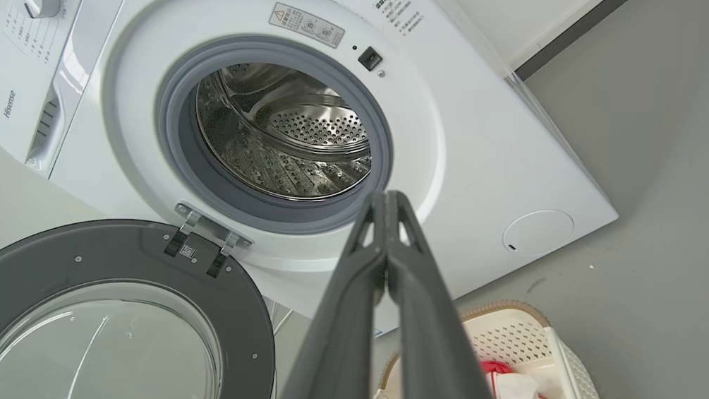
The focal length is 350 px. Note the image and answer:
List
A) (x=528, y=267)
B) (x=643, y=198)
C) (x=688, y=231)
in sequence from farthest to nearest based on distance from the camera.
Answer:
(x=528, y=267) > (x=643, y=198) > (x=688, y=231)

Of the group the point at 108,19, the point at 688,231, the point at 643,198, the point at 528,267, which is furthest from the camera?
the point at 528,267

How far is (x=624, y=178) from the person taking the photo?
585mm

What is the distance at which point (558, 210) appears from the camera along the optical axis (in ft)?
1.720

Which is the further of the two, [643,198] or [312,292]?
[312,292]

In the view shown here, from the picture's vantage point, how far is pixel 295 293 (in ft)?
2.422

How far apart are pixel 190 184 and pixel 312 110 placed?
0.396m

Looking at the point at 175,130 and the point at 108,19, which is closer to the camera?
the point at 108,19

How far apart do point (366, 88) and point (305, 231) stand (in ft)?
0.974

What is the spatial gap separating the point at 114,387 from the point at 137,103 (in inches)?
15.68

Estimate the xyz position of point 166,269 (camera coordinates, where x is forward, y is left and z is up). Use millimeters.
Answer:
(570, 294, -109)

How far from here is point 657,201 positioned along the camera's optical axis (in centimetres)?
52.1

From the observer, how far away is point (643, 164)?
57.0 centimetres

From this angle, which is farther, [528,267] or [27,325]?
[528,267]

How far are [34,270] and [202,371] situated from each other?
0.271 metres

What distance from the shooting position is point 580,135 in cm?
71.1

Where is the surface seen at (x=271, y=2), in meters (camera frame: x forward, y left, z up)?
(0.382, 0.092, 0.218)

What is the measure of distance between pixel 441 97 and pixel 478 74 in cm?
5.0

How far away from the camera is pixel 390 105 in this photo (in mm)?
452

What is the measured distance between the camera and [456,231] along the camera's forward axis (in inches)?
22.51

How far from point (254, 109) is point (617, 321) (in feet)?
2.870

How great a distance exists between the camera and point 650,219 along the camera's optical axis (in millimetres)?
517

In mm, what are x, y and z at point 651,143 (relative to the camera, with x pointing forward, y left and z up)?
(578, -533, 101)
